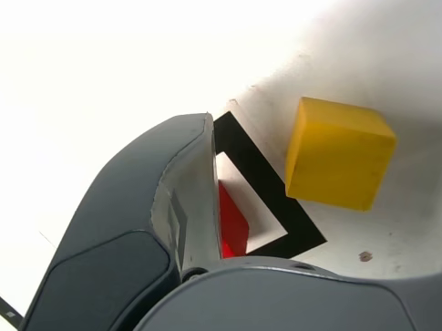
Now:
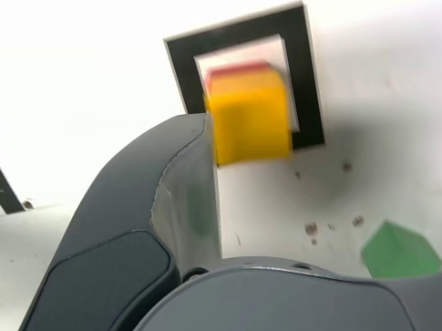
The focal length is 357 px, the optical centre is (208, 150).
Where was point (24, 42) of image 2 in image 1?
[6, 225]
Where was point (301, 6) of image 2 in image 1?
[225, 116]
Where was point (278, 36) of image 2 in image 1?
[217, 152]
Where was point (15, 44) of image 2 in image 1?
[1, 228]
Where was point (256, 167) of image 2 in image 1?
hidden
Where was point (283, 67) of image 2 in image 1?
[238, 179]
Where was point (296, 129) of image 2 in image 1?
[283, 232]
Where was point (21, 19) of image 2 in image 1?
out of view
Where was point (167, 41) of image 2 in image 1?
hidden
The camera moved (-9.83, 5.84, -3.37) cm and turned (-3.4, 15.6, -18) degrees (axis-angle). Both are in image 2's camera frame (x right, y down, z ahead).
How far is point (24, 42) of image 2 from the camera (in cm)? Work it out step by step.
Same point in image 1: (6, 225)
Lens distortion: small
Corrected for the turn = (6, 225) rotated by (3.4, -15.6, 18) degrees = (-161, 120)
Disparity in x = -161 - 24 = -185 px
Pixels from centre = -161 - 208 = -369 px
Depth = (focal length * move right - pixels from centre * move ahead) / disparity = (357 * (-9.83) - (-369) * (-3.37)) / (-185) = (-3509.31 - 1243.53) / (-185) = -4752.84 / (-185) = 25.7 cm
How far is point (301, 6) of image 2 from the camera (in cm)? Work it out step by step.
Same point in image 1: (225, 116)
Lens distortion: small
Corrected for the turn = (225, 116) rotated by (3.4, -15.6, 18) degrees = (141, 85)
Disparity in x = 141 - 301 = -160 px
Pixels from centre = 141 - 208 = -67 px
Depth = (focal length * move right - pixels from centre * move ahead) / disparity = (357 * (-9.83) - (-67) * (-3.37)) / (-160) = (-3509.31 - 225.79) / (-160) = -3735.1 / (-160) = 23.3 cm
